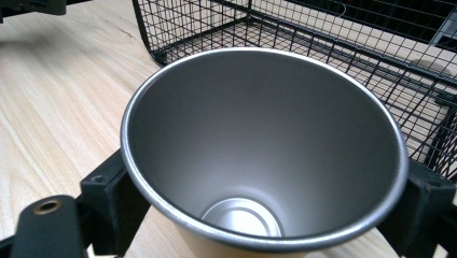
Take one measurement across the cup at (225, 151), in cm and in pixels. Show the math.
Real size ≈ 7.2 cm
Endpoints: (122, 153), (404, 149)
Size in the image = sqrt((404 - 122)^2 + (153 - 149)^2) = 282 px
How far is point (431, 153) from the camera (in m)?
0.202
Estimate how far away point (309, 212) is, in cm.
9.9
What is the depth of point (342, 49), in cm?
34.3
